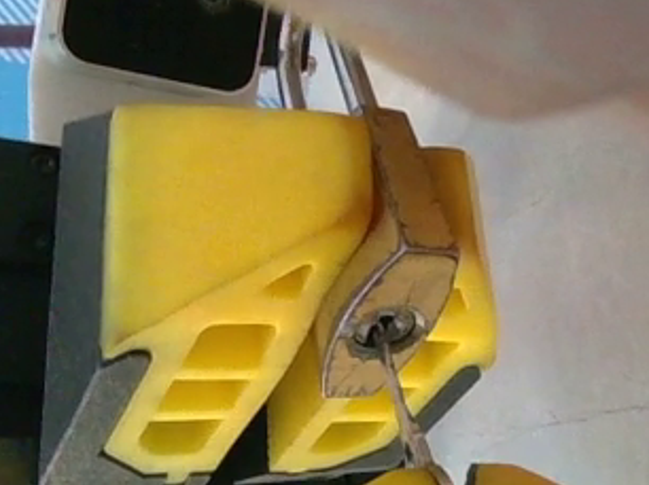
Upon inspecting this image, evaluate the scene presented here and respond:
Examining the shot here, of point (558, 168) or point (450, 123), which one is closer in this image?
point (558, 168)

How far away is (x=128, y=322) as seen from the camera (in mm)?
102

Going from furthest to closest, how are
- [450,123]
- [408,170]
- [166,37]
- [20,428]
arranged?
1. [450,123]
2. [166,37]
3. [20,428]
4. [408,170]

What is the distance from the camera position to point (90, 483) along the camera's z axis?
0.427ft

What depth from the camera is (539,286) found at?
29.3cm

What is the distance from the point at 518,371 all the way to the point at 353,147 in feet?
0.74

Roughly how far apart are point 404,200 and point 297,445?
5.7 cm

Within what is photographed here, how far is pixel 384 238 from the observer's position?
3.81 inches

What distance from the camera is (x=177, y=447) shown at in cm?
12.9

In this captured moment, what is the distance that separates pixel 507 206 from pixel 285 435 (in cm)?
20.8

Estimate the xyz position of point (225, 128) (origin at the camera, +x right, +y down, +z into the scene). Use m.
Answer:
(-0.012, -0.014, 0.106)

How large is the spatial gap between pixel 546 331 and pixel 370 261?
20.2cm

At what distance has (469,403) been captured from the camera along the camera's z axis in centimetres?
35.0

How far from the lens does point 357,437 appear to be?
0.14 meters

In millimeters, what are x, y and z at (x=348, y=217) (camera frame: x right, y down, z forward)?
(3, -3, 99)

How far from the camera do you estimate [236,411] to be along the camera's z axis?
12.3cm

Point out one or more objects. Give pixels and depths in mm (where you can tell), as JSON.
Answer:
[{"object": "padlock", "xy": [387, 289], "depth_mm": 100}, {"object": "key", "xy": [414, 424]}]

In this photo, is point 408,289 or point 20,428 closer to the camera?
point 408,289
